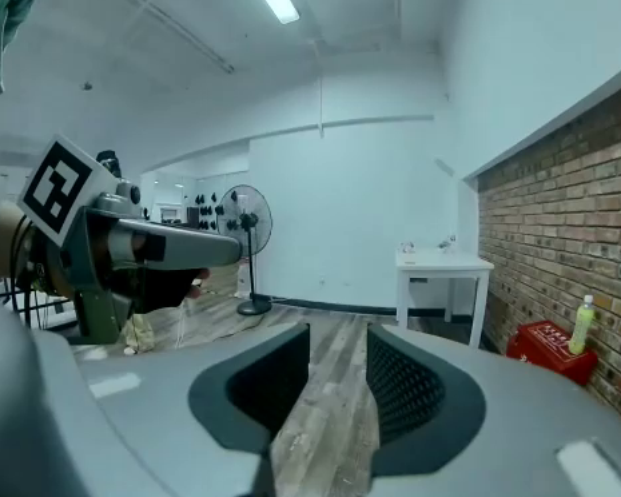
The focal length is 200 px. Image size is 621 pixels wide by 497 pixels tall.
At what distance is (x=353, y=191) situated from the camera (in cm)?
197.6

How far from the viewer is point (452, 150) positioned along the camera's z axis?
150.4cm

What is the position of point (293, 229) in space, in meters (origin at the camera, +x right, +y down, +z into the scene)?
(-0.200, -0.220, 2.303)

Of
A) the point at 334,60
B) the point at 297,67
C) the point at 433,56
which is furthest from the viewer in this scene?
the point at 297,67

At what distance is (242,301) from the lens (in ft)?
8.571

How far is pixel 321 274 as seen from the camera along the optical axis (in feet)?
7.373

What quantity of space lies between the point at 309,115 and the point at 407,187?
138.7 cm

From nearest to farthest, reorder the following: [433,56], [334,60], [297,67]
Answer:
[433,56], [334,60], [297,67]

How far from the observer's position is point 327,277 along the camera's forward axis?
7.287ft

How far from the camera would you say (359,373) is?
122.8cm

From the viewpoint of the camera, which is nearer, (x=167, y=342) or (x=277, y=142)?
(x=167, y=342)

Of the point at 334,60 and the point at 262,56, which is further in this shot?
the point at 262,56

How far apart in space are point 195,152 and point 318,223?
2422 millimetres

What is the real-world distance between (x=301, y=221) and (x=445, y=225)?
4.970 feet

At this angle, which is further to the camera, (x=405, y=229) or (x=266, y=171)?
(x=266, y=171)

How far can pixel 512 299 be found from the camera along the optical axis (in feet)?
2.930

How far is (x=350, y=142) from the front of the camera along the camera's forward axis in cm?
190.9

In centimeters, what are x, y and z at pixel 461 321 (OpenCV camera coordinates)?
(141.0, 73.8, 157.1)

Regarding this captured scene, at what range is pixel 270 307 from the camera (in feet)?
7.776

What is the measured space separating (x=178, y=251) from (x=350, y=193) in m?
1.996

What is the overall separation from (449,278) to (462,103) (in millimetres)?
1588

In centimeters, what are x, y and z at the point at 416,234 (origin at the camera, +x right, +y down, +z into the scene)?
(101.9, -12.4, 178.1)

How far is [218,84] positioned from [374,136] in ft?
8.707
